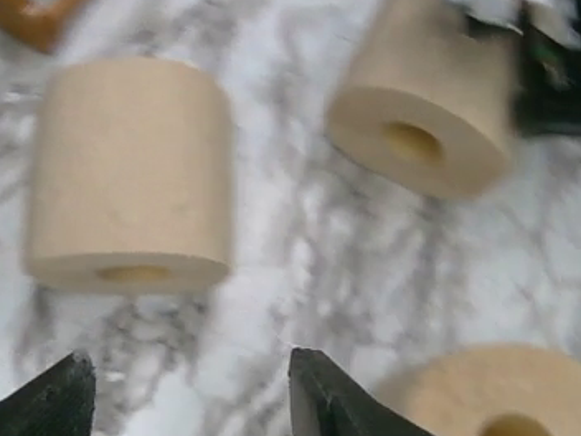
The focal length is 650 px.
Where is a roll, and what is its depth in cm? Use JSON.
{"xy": [131, 172], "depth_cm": 32.2}
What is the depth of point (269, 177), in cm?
43.6
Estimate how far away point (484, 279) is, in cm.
42.7
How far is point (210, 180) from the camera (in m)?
0.340
